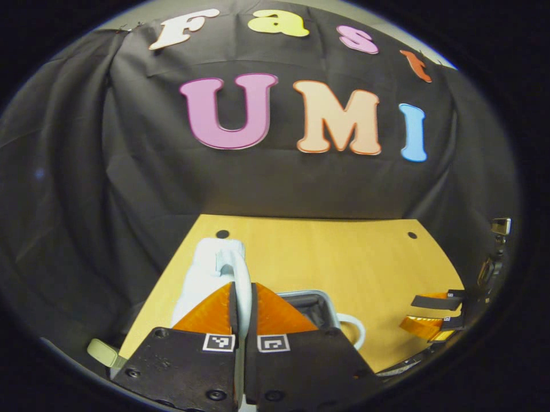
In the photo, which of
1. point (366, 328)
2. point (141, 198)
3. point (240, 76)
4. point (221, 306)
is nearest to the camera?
point (221, 306)

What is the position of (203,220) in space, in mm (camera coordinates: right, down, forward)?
(-310, 69, 748)

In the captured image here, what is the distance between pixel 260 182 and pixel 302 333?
0.644 m

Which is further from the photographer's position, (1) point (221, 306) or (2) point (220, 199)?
(2) point (220, 199)

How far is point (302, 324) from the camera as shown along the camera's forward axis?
0.263 feet

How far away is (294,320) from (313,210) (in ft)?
2.286

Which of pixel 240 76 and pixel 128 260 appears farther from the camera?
pixel 128 260

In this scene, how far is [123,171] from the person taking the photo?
1.887 feet

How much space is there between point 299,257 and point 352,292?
0.223m

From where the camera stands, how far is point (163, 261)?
0.879 m

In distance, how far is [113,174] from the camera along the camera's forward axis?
0.556 m

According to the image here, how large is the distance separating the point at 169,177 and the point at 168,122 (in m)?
0.258

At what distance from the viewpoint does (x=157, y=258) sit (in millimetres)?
849

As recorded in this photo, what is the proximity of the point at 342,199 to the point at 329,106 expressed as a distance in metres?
0.423

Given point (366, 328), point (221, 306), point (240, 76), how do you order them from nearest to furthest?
1. point (221, 306)
2. point (366, 328)
3. point (240, 76)

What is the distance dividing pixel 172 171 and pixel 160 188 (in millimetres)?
119

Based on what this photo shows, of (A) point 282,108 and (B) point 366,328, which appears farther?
(A) point 282,108

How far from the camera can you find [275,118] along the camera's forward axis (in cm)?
54.8

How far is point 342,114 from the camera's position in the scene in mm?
547

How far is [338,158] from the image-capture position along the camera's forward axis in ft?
2.101

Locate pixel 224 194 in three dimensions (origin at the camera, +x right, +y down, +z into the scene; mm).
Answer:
(-199, -52, 712)

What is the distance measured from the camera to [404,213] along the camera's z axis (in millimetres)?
795

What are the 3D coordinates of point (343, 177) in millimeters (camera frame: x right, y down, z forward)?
(273, -126, 684)
